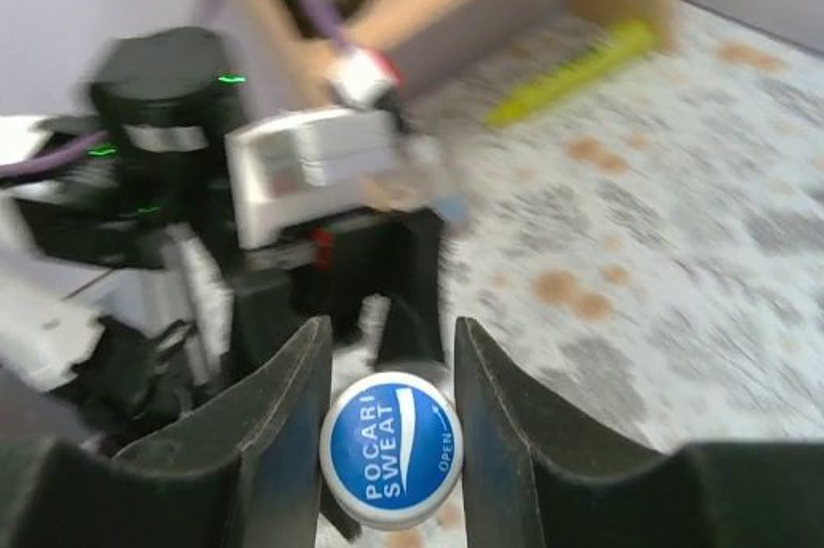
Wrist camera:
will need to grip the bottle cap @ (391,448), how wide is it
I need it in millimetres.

~30 mm.

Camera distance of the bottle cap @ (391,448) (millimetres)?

~126 mm.

